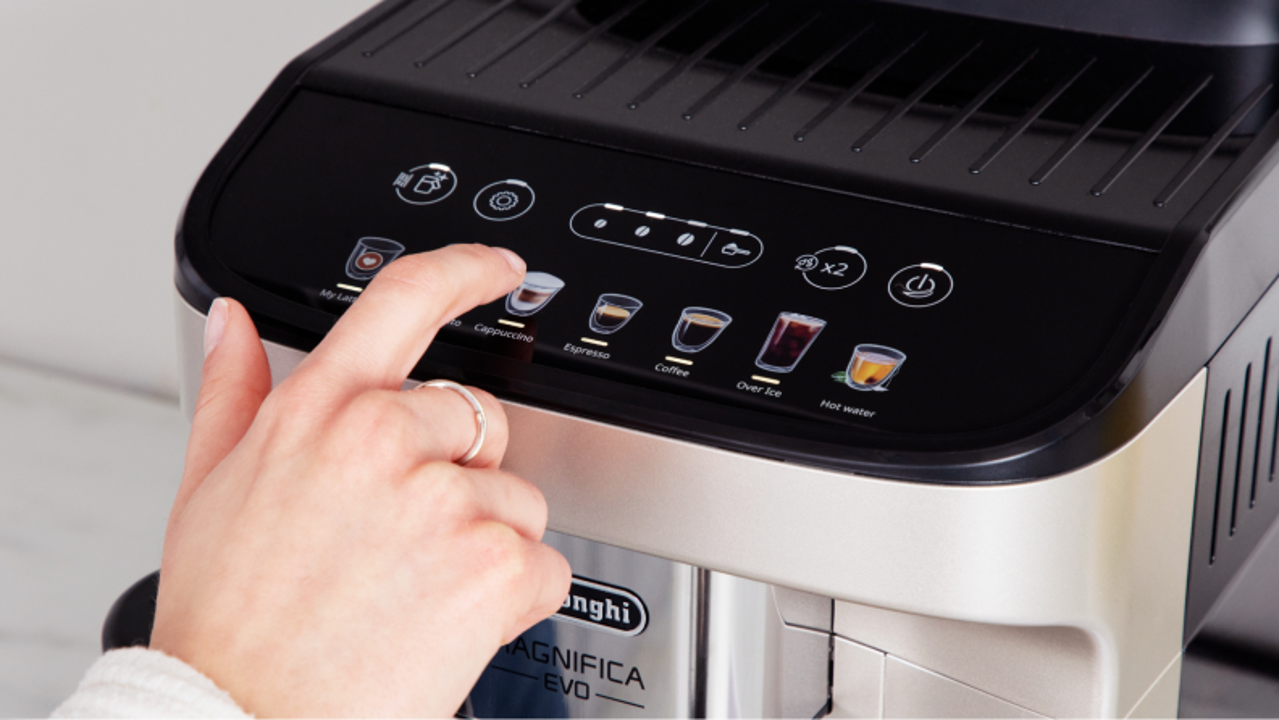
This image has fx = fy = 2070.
Input: What is the longest dimension of the x2 button at (x=832, y=268)?
Output: 1.6 centimeters
Input: Longest side of the machine front panel at (x=683, y=267) — how long?
Output: 21.0 centimeters
Input: Is the width of the silver ring at (x=473, y=407) above 4 centimeters?
Output: No
